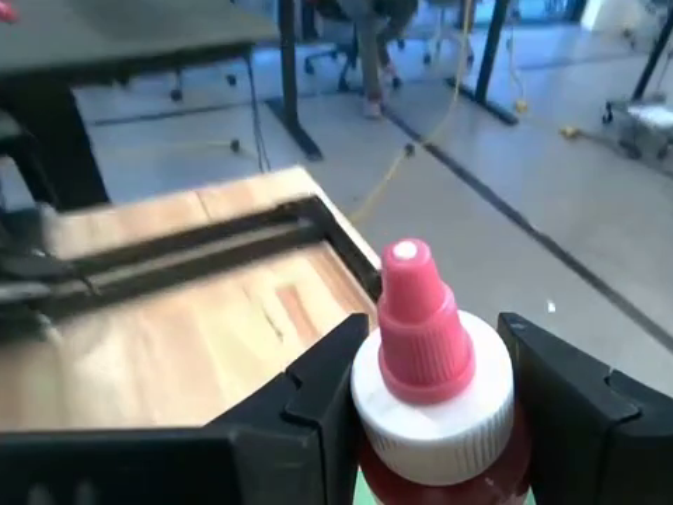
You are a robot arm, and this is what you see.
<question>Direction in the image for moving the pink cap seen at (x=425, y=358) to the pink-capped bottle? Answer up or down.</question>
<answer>down</answer>
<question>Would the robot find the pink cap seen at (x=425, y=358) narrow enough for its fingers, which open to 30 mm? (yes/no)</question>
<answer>yes</answer>
